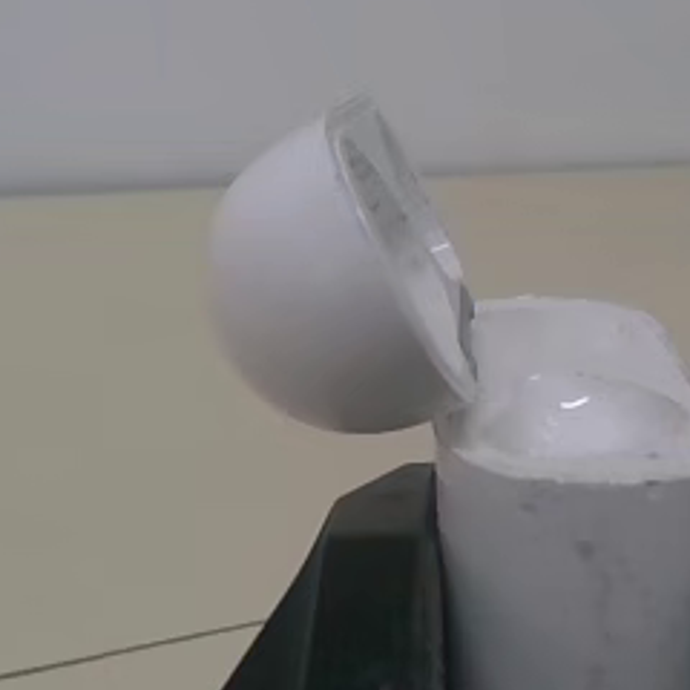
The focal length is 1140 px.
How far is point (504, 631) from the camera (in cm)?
7.5
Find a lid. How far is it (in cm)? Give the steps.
Pixel: (340, 303)
Opposite edges: (267, 154), (403, 426)
Size in pixels = sqrt((403 - 267)^2 + (426 - 154)^2) = 304 px
Real size ≈ 2.0 cm
Depth = focal length * real size / size in pixels = 1140 * 2.0 / 304 = 7.5 cm
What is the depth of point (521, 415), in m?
0.075
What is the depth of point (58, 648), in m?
0.289
